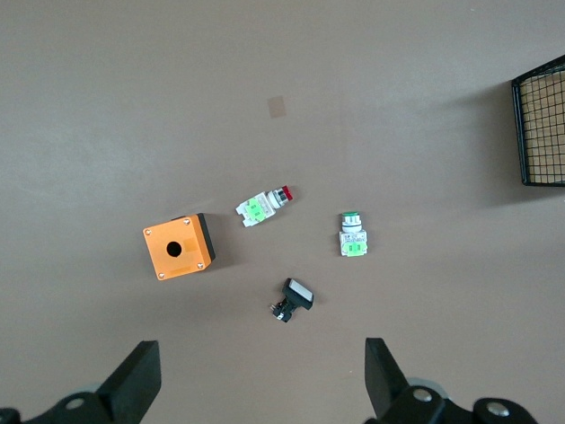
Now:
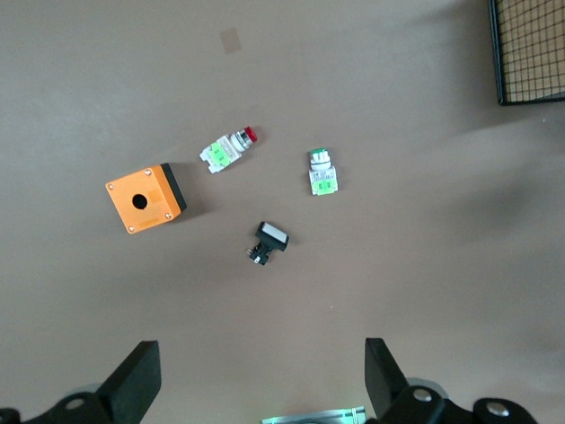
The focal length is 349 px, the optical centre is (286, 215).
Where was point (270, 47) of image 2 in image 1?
[313, 115]
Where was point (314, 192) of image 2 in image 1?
[344, 253]
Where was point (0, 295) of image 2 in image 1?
[11, 332]
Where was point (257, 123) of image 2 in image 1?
[293, 183]
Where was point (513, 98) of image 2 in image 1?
[536, 179]
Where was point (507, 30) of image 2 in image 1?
[531, 120]
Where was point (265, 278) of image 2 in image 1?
[286, 335]
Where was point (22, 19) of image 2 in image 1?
[89, 75]
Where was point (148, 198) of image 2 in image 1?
[183, 246]
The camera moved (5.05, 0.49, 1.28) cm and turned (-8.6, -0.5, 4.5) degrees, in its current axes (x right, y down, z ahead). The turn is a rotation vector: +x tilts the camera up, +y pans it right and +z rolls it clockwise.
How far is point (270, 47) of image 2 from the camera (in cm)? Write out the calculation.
Match in image 1: (313, 115)
Lens distortion: small
Without the rotation = (313, 115) rotated by (8.6, 0.5, -4.5) degrees = (307, 53)
Parallax in x = 307 - 270 = 37 px
Pixels from centre = 307 - 286 = 21 px
Depth = (focal length · move right - pixels from centre · move ahead) / parallax = (349 · 5.05 - 21 · 1.28) / 37 = (1762.45 - 26.88) / 37 = 1735.57 / 37 = 46.9 cm
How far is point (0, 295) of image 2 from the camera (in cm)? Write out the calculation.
Match in image 1: (11, 332)
Lens distortion: small
Without the rotation = (11, 332) rotated by (8.6, 0.5, -4.5) degrees = (35, 295)
Parallax in x = 35 - 0 = 35 px
Pixels from centre = 35 - 286 = -251 px
Depth = (focal length · move right - pixels from centre · move ahead) / parallax = (349 · 5.05 - (-251) · 1.28) / 35 = (1762.45 - (-321.28)) / 35 = 2083.73 / 35 = 59.5 cm
